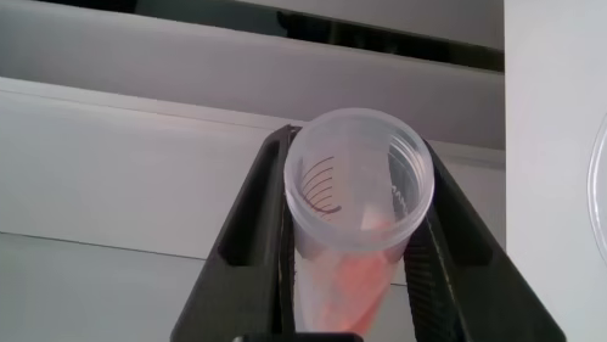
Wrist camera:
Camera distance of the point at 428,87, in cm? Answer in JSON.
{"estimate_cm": 101.2}
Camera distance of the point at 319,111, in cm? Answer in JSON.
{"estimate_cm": 104.6}
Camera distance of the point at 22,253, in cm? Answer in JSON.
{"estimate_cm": 107.2}
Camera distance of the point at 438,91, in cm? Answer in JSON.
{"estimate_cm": 101.6}
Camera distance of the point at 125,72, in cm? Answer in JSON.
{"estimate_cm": 101.7}
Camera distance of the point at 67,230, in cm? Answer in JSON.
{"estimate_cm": 105.6}
